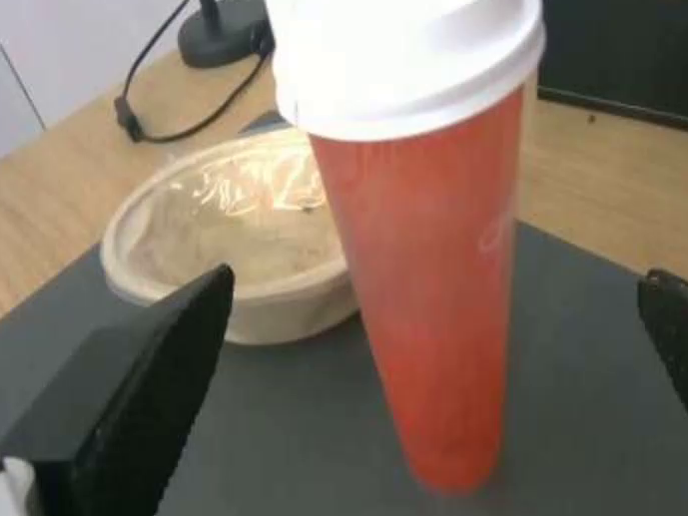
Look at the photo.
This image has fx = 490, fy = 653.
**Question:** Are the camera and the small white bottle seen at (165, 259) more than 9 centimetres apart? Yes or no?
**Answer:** I don't see any small white bottle in this image.

**Question:** What distance separates pixel (251, 274) from the camera?
**Answer:** 35.9 centimetres

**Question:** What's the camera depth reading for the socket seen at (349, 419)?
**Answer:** I can't tell, because I don't see any socket.

**Question:** How far from pixel (57, 473) is the cup seen at (423, 272)?
**Answer:** 11.8 centimetres

